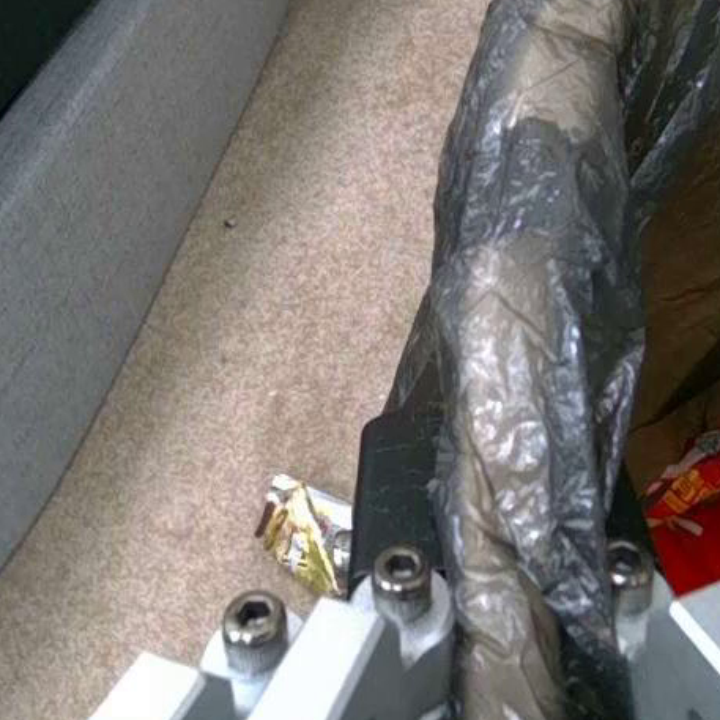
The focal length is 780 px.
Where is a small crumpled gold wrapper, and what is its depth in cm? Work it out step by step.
Pixel: (304, 530)
Endpoints: (291, 573), (326, 496)
Size in pixels = sqrt((326 - 291)^2 + (573 - 496)^2) = 85 px
Actual size ≈ 5.4 cm
Depth = focal length * actual size / size in pixels = 780 * 5.4 / 85 = 49.6 cm
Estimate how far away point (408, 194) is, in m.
0.703
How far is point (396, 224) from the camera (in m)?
0.687
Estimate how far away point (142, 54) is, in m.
0.601
